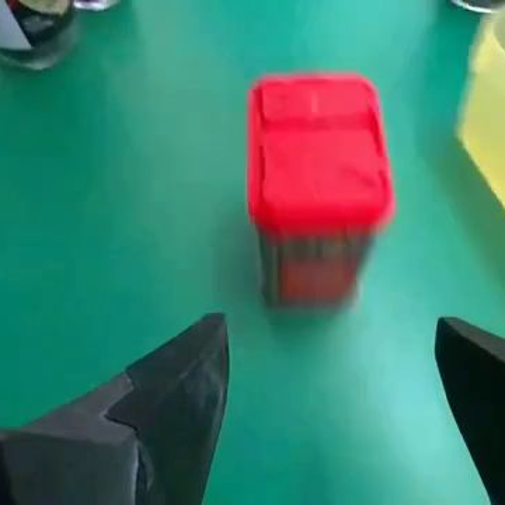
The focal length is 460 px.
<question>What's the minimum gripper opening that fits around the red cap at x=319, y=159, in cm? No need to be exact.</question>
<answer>around 4 centimetres</answer>
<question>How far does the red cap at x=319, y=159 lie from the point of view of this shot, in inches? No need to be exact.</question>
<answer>around 5 inches</answer>
